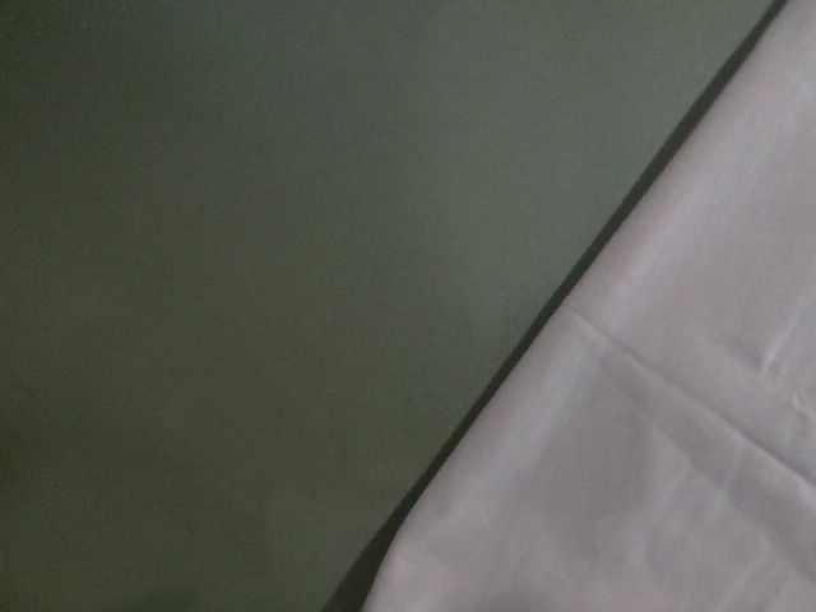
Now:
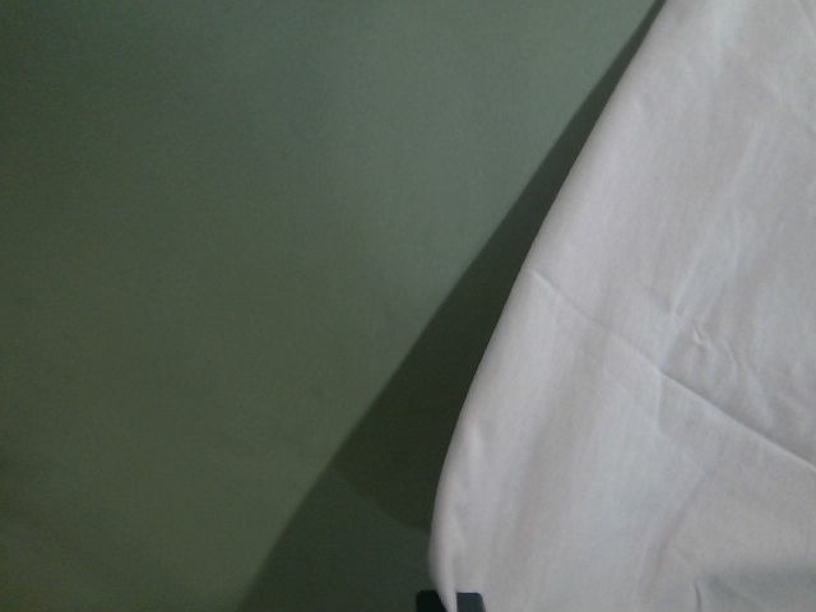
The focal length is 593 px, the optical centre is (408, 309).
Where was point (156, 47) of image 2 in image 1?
[195, 33]
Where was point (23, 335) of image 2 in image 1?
[11, 343]
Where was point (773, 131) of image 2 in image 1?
out of view
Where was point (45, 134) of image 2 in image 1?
[61, 118]
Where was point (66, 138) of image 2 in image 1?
[85, 125]
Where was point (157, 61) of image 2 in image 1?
[195, 49]
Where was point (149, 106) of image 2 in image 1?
[181, 98]
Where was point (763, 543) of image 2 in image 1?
out of view
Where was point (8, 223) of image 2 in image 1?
[9, 215]
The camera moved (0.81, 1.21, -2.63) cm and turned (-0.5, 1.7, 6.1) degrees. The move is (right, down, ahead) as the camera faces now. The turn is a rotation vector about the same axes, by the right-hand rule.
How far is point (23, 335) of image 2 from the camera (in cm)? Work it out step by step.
Same point in image 1: (11, 343)
Lens distortion: small
Without the rotation = (11, 343) rotated by (0.5, -1.7, -6.1) degrees = (-9, 382)
Disparity in y = 382 - 335 = 47 px
Pixels from centre = 382 - 309 = 73 px
Depth = (focal length * move down - pixels from centre * move ahead) / disparity = (593 * 1.21 - 73 * (-2.63)) / 47 = (717.53 - (-191.99)) / 47 = 909.52 / 47 = 19.4 cm
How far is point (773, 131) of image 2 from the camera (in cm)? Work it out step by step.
Same point in image 1: out of view, so can't triangulate
Depth by eye ~ 21.7 cm
